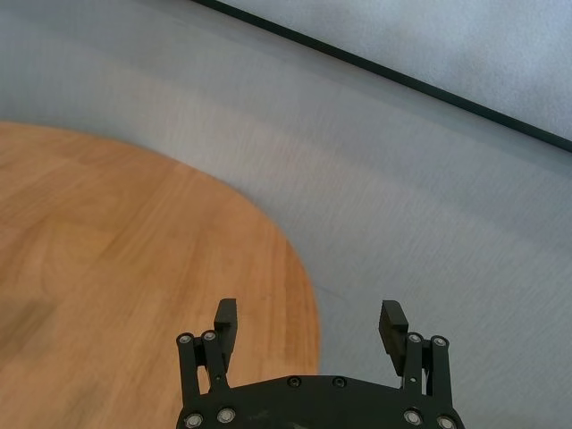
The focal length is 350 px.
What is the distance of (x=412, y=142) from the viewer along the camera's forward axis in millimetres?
492

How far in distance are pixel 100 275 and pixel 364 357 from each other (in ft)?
1.678

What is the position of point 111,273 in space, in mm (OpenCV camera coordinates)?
(-169, 55, 339)

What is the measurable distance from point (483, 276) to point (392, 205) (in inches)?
7.16

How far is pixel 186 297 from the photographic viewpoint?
345mm

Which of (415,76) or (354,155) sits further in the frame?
(354,155)

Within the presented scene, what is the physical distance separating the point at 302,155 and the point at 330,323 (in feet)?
1.046

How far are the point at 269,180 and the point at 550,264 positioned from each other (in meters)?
0.437

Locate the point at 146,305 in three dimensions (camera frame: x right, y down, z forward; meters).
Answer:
(-0.128, 0.081, 0.320)

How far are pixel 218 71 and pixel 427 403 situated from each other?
0.523m

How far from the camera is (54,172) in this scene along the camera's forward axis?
1.480 ft

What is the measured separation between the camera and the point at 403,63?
1.442ft

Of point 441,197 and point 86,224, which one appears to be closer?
point 86,224

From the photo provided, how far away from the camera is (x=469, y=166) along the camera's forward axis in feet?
1.592

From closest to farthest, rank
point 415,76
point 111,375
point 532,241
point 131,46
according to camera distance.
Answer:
point 111,375, point 415,76, point 532,241, point 131,46

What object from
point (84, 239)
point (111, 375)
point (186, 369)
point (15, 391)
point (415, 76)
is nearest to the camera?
point (186, 369)

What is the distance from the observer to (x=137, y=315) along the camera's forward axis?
12.11 inches

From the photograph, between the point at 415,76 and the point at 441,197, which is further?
the point at 441,197

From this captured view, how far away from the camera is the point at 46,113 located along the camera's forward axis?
635mm

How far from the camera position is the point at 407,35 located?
42.6cm

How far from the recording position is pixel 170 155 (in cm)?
60.3

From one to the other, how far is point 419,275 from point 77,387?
489 mm

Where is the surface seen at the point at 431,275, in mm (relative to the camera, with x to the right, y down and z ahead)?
(234, 95, 565)
